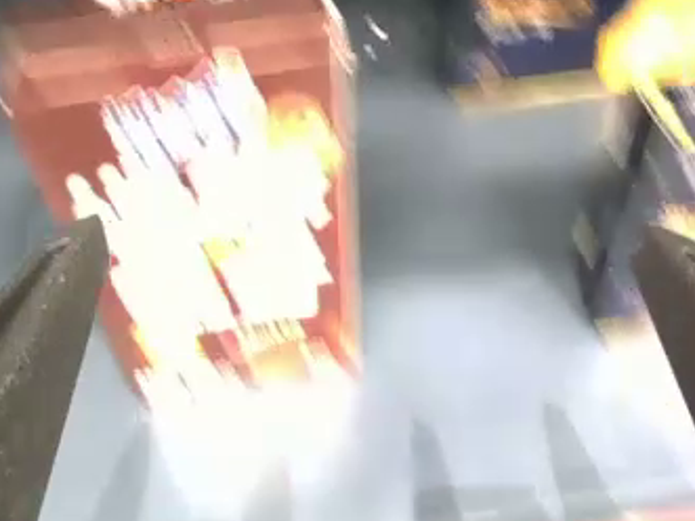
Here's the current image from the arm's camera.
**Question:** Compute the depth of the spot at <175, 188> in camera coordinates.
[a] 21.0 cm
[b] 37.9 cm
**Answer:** [a] 21.0 cm

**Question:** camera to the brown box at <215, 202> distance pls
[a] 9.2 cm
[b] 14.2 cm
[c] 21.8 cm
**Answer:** [c] 21.8 cm

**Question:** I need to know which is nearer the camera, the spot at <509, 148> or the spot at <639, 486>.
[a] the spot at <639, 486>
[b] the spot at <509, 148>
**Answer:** [a] the spot at <639, 486>

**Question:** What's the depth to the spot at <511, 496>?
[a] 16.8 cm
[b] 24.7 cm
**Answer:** [b] 24.7 cm

